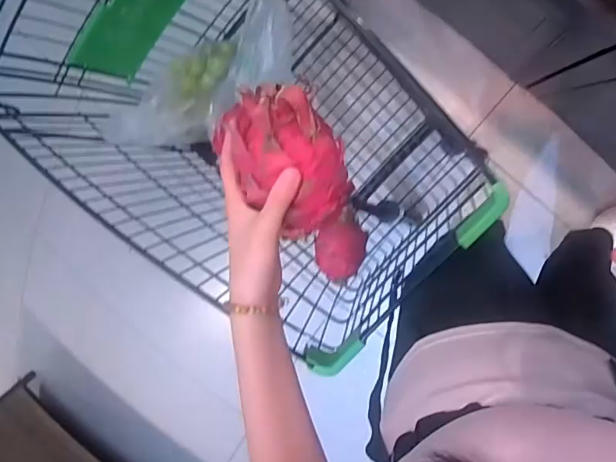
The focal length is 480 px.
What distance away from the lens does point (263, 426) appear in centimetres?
37.6

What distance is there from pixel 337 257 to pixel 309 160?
430 millimetres

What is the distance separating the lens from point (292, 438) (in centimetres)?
36.9

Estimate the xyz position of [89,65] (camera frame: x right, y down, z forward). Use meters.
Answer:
(-0.395, -0.283, 0.728)

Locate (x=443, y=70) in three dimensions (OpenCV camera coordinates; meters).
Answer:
(0.300, -0.395, 1.082)

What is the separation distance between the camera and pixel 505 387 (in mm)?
347

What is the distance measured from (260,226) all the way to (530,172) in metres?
0.935

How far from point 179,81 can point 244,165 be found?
51.7 centimetres

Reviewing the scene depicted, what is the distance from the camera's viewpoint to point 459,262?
68.5 cm

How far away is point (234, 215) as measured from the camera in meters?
0.404

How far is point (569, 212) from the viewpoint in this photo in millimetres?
1098

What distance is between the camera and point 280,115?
1.191ft

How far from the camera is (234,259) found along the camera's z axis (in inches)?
15.68

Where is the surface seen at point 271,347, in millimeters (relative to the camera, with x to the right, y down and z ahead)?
(-33, 94, 391)

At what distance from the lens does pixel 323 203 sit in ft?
1.277
